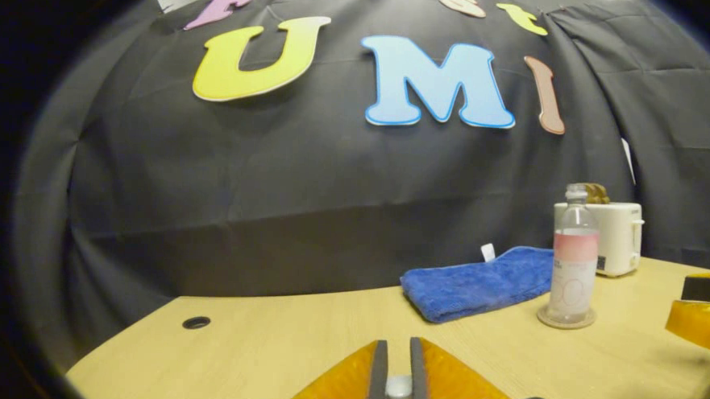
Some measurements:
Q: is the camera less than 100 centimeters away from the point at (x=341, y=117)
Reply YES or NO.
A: YES.
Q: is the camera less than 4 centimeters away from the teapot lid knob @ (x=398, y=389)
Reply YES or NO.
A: NO.
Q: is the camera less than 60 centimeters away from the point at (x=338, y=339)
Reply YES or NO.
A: YES.
